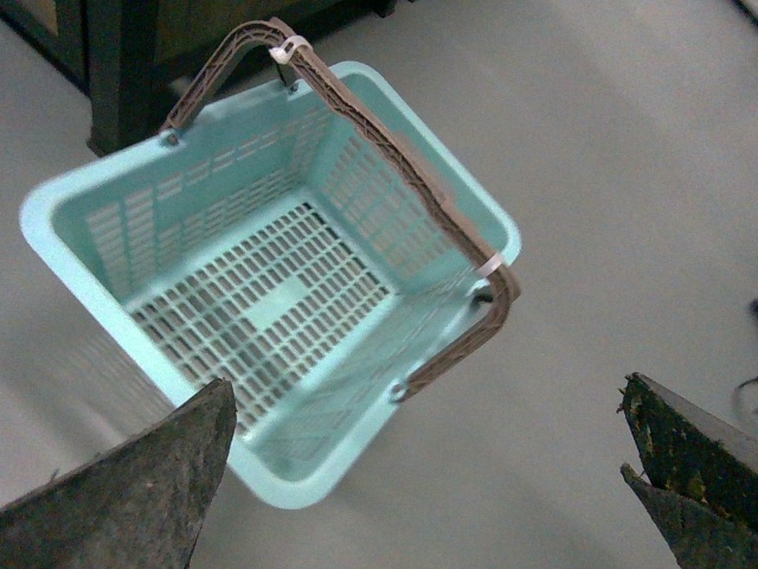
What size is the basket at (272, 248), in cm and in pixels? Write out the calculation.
True span ~ 27.9 cm
Edge pixels: (167, 120), (415, 391)
Span in pixels = sqrt((415 - 167)**2 + (391 - 120)**2) = 367 px
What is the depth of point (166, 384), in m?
0.296
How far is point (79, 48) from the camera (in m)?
0.452
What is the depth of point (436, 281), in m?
0.595
